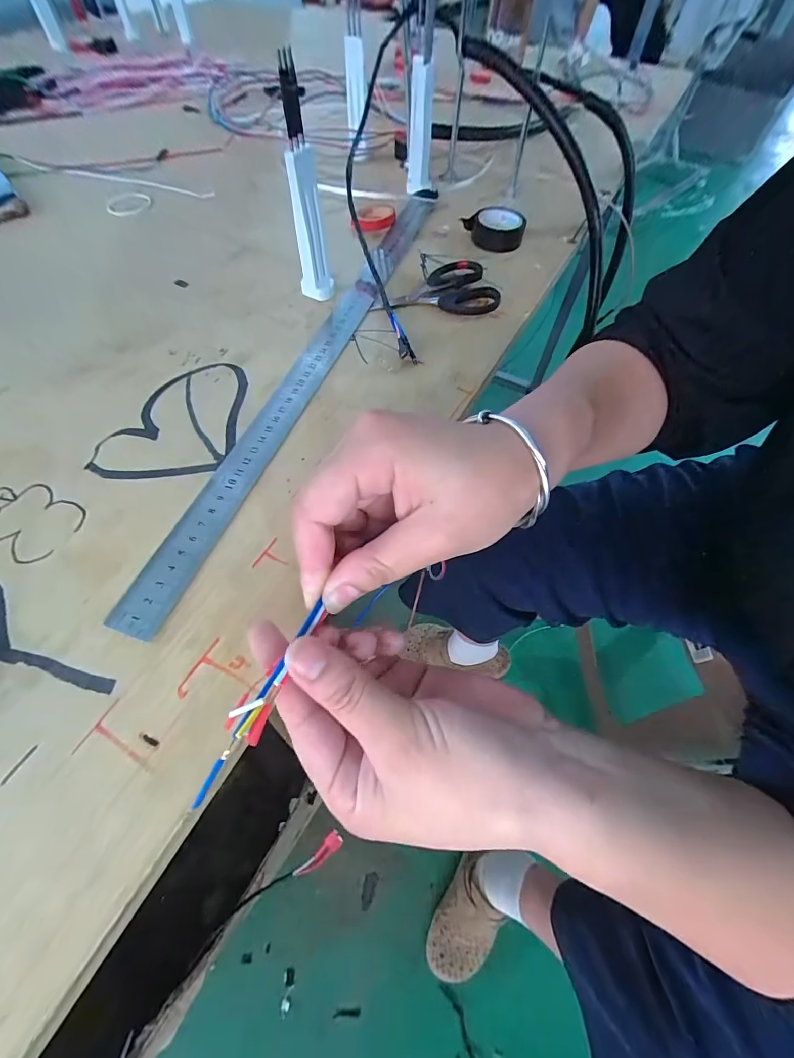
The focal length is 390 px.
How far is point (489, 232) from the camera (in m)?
0.39
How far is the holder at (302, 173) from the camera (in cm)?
28.8
